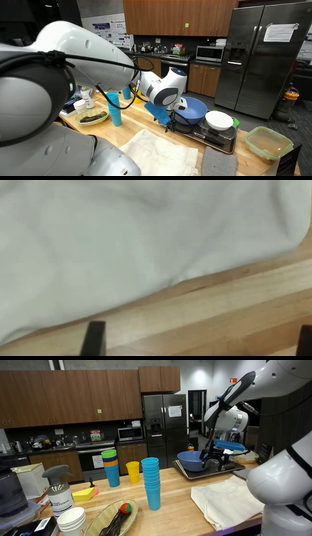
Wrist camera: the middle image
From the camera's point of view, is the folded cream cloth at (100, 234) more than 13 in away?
no
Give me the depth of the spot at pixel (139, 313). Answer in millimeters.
I'd say 267 mm.
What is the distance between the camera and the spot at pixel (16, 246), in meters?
The spot at pixel (16, 246) sits about 0.222 m away.
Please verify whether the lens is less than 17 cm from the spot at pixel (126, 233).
no
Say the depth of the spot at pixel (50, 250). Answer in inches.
Around 9.0 in.
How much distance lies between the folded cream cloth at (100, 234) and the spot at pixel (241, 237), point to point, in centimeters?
Around 9.8 cm, point to point.
